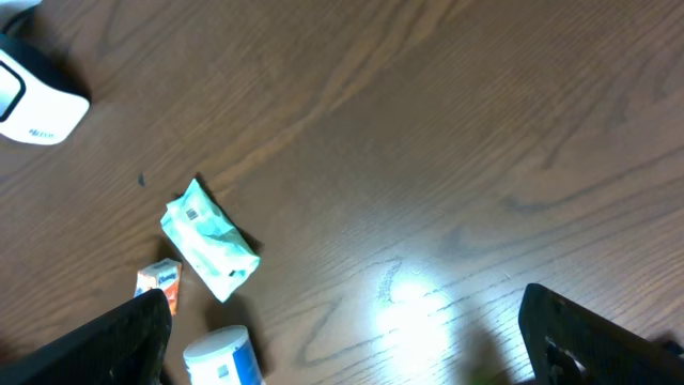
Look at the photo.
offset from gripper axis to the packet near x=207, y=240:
left by 15.7 centimetres, down by 15.2 centimetres
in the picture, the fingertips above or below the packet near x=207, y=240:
below
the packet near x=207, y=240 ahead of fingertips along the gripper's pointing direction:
27.6 centimetres
